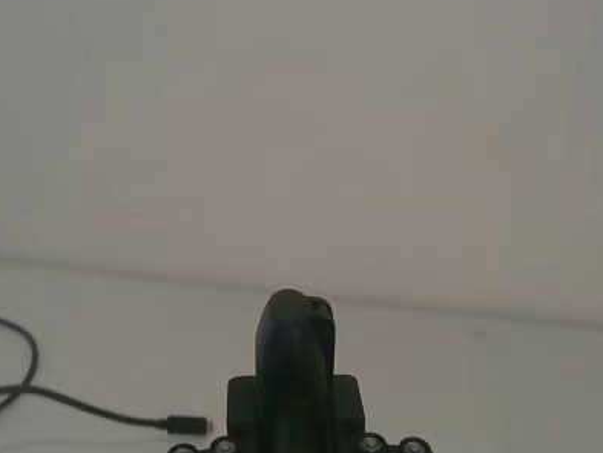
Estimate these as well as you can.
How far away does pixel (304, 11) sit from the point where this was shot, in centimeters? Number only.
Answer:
45.2
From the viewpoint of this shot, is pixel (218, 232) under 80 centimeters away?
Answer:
yes
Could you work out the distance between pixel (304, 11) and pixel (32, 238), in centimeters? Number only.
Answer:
35.7
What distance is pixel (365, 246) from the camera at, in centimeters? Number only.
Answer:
53.3
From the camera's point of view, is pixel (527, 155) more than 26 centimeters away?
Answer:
yes
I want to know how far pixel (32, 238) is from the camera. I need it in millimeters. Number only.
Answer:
603
